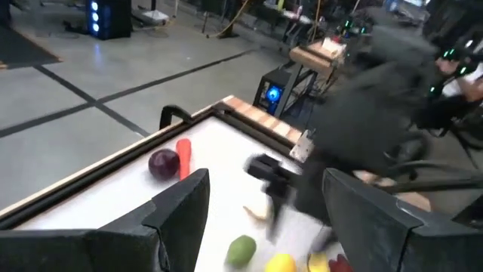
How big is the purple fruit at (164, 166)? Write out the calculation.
Actual size ≈ 6.5 cm
Endpoints: (164, 149), (164, 179)
Apparent size = 179 - 149 = 30 px
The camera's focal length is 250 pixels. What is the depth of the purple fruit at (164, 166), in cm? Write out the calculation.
Depth = focal length × actual size / apparent size = 250 × 6.5 / 30 = 54.2 cm
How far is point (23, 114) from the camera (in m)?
1.737
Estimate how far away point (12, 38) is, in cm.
251.1
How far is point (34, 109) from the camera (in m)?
1.806
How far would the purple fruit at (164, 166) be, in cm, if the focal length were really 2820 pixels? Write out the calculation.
Depth = focal length × actual size / apparent size = 2820 × 6.5 / 30 = 611.0 cm
